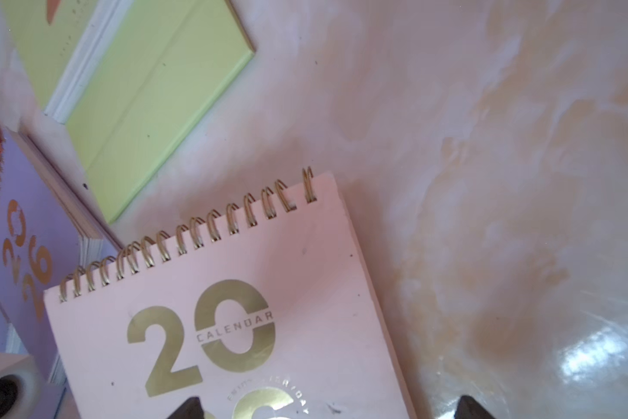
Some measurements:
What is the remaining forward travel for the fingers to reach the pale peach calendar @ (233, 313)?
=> 1.3in
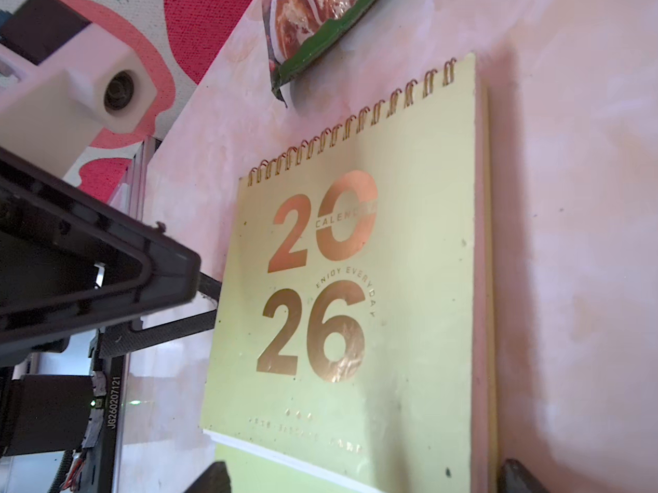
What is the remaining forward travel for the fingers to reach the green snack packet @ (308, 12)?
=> 6.6in
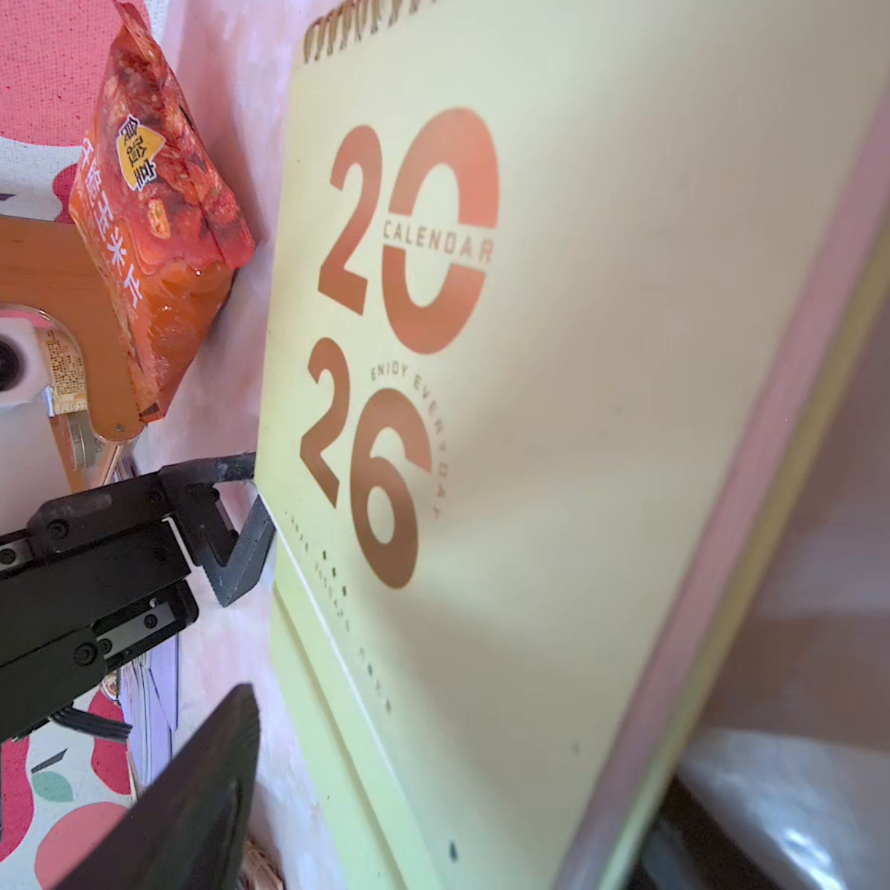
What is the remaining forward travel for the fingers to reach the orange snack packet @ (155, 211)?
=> 5.8in
